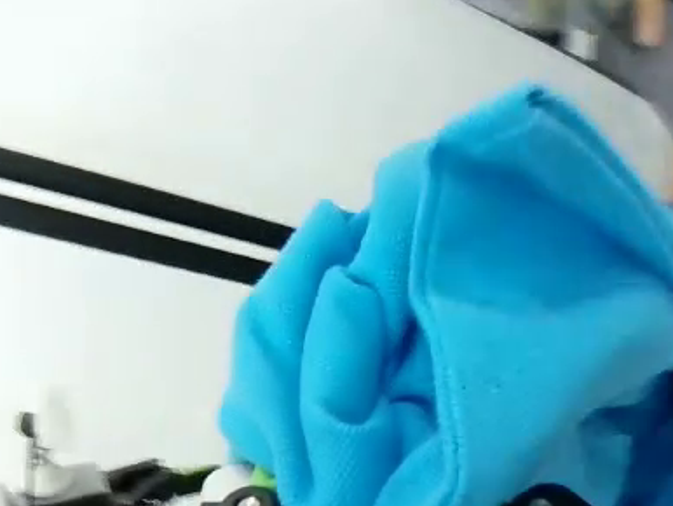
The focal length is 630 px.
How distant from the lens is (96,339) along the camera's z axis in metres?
0.78

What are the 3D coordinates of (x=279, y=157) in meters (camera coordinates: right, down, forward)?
(-0.084, -0.141, 0.933)

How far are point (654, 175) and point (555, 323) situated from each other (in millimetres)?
1619

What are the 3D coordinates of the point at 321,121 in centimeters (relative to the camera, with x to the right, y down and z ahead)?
(-2.4, -20.9, 99.4)

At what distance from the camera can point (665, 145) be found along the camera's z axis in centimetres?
156.4

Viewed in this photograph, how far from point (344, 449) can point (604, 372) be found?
50mm

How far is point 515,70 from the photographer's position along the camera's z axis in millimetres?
1336

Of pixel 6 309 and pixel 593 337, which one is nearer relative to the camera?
pixel 593 337

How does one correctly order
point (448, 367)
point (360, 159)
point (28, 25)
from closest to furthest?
point (448, 367), point (28, 25), point (360, 159)

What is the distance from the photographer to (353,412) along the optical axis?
0.11 m

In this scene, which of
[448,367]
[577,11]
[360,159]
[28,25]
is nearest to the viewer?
[448,367]

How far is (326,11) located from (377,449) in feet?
3.61

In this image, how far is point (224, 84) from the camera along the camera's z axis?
3.063 feet

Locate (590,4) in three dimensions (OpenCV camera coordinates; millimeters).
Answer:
(805, -808, 1821)

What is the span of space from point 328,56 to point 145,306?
20.78 inches

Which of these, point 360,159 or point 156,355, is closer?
point 156,355

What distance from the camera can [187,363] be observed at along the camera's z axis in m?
0.82

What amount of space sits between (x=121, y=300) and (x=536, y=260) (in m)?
0.77

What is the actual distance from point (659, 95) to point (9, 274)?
1.69m

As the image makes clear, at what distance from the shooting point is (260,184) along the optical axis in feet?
2.97

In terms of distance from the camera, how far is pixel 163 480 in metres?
0.48

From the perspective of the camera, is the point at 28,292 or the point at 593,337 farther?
the point at 28,292

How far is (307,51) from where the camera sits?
3.395 feet
